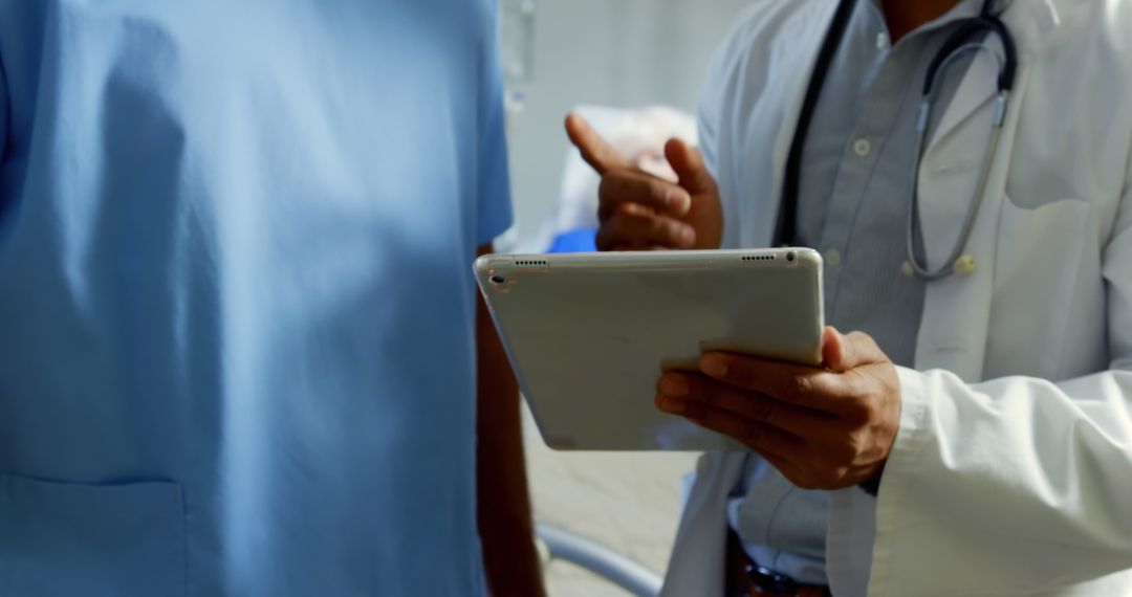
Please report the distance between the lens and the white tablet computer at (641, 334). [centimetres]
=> 76.2 centimetres.
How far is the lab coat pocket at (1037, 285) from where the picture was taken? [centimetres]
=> 90.9 centimetres.
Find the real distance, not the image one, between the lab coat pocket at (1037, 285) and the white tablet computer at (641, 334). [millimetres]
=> 290 millimetres.
